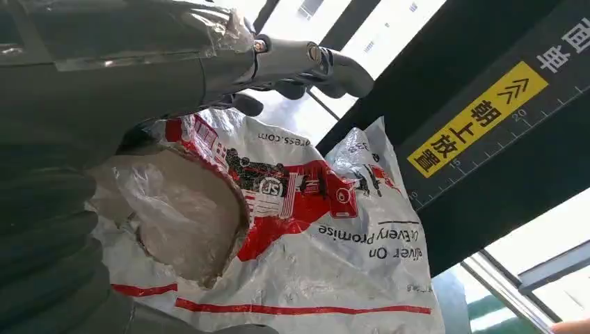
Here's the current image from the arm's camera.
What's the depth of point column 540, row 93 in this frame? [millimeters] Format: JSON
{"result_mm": 170}
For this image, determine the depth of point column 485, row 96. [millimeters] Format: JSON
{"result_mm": 183}
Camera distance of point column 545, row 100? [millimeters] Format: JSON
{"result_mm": 171}
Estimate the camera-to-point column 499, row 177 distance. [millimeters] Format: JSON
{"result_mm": 193}
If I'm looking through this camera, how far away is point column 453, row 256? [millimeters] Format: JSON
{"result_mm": 224}
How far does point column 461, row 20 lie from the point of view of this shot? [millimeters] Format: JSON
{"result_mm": 175}
